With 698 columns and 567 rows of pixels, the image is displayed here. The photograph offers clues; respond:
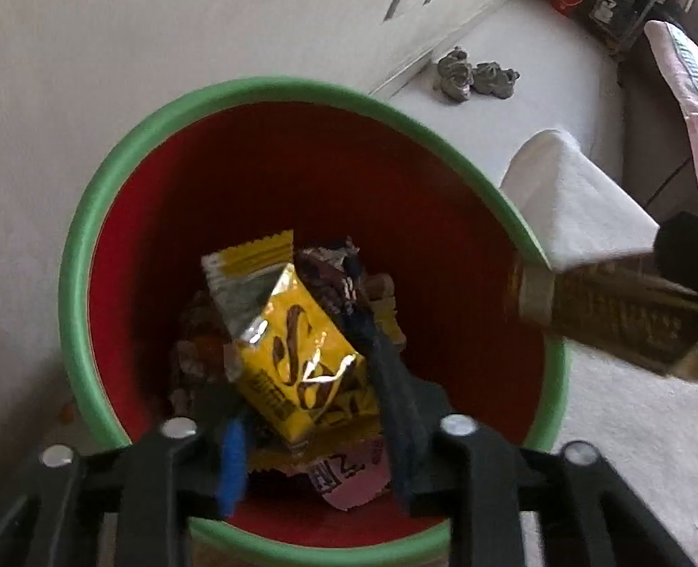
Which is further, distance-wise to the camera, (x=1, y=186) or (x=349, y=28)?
(x=349, y=28)

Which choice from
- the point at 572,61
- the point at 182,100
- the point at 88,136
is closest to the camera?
the point at 182,100

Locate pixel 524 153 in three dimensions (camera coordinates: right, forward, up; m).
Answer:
(0.174, 0.368, 0.124)

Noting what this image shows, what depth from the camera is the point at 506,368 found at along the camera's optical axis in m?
0.223

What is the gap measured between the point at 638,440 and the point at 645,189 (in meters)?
1.011

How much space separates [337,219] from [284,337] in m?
0.221

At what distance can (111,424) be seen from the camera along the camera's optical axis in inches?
4.87

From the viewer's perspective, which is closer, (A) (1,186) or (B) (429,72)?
(A) (1,186)

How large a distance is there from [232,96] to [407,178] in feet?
0.403

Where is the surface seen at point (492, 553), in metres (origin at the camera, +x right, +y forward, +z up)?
(0.022, 0.050, -0.040)

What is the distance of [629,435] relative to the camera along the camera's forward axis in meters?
0.229

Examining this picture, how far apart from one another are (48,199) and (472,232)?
307 millimetres

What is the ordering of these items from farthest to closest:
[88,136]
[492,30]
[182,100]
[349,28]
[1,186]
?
[492,30], [349,28], [88,136], [1,186], [182,100]

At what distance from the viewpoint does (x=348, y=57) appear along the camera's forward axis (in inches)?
22.74

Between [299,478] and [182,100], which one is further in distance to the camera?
[299,478]

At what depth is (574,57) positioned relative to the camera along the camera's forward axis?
1544 mm

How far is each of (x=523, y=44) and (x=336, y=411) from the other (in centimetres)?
175.7

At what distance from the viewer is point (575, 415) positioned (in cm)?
22.0

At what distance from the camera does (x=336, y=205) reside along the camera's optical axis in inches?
11.68

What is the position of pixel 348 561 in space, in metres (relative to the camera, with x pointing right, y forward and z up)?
(0.001, 0.125, -0.099)

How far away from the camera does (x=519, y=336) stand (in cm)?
22.2

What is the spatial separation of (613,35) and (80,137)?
273.6 cm

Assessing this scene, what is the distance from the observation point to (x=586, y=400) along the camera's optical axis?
0.743ft
